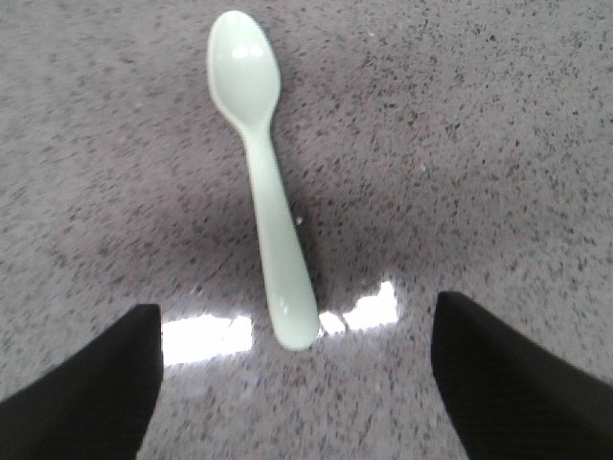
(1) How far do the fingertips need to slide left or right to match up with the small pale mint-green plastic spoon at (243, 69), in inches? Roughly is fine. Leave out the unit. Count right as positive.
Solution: -1
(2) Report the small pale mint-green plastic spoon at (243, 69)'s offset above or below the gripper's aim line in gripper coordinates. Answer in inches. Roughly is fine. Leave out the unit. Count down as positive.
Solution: -2
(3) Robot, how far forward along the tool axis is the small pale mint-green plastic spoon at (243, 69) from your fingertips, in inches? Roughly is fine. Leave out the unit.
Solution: 5
